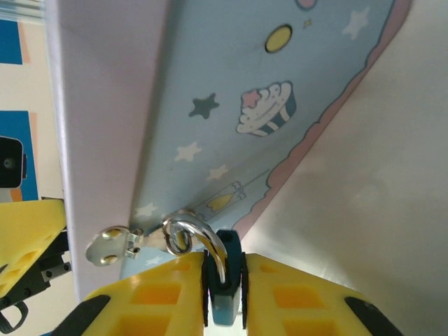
I'd like to know the vertical offset, gripper frame, from my fingers' line to the pale blue cartoon tin near (232, 91). In m, please. Just the number. Count up as positive. -> 0.061
Which gripper-frame move puts the fingers right at the hasp near (113, 245), in m? Just the number. Count right and up and forward as positive. -> (-0.033, 0.017, -0.008)
How far is the fingertip position from the small dark bluish padlock near (225, 283), in m? Just the number. -> 0.014
